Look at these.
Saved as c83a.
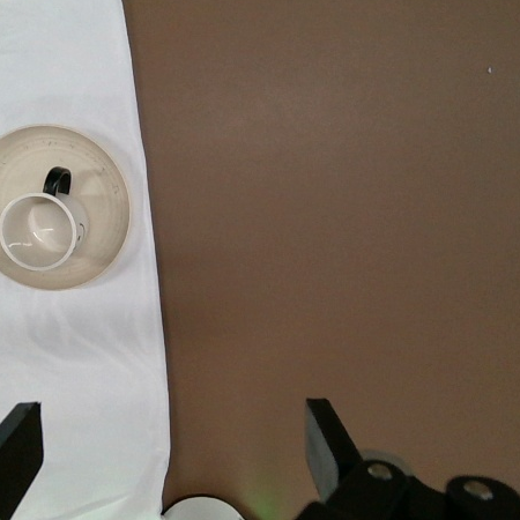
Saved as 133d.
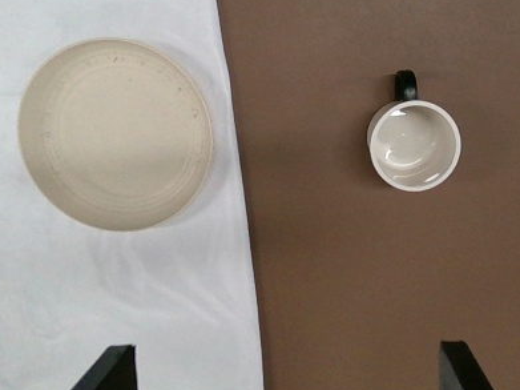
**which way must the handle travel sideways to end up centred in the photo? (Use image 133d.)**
Left

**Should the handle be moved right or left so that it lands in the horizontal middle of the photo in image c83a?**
Right

